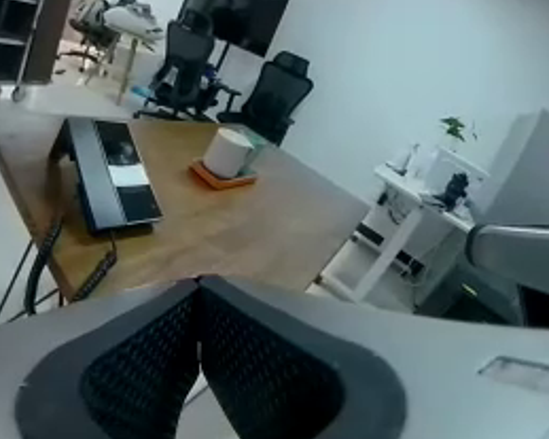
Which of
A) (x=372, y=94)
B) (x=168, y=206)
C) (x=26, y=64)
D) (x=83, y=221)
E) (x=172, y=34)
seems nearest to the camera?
(x=83, y=221)

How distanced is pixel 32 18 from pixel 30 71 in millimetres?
362

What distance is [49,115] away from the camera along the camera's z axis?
512mm

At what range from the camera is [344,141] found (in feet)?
8.249

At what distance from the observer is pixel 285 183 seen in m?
0.880

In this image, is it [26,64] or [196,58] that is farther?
[196,58]

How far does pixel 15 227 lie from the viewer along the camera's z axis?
1.003 metres

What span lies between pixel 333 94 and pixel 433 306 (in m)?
1.630

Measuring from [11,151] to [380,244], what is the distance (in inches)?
99.24

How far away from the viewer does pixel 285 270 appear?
0.556m

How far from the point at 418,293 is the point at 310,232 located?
178.4 cm

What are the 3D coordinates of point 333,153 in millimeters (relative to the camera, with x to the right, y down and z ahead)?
(479, -501, 2570)

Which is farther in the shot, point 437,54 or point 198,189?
point 437,54

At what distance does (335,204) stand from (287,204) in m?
0.216

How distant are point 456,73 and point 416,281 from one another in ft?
4.826

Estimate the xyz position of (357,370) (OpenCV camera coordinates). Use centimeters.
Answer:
(2.0, 3.7, 8.2)

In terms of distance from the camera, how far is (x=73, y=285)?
0.304 meters

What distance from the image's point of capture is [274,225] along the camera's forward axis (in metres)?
0.659

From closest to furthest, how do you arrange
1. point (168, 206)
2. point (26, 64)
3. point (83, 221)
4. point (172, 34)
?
point (83, 221) < point (168, 206) < point (26, 64) < point (172, 34)

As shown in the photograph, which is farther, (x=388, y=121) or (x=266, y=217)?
(x=388, y=121)

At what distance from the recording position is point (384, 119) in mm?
2364

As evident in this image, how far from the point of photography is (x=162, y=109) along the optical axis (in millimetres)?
2654

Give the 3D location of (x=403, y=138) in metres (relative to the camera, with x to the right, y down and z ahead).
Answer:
(0.970, -0.543, 2.347)
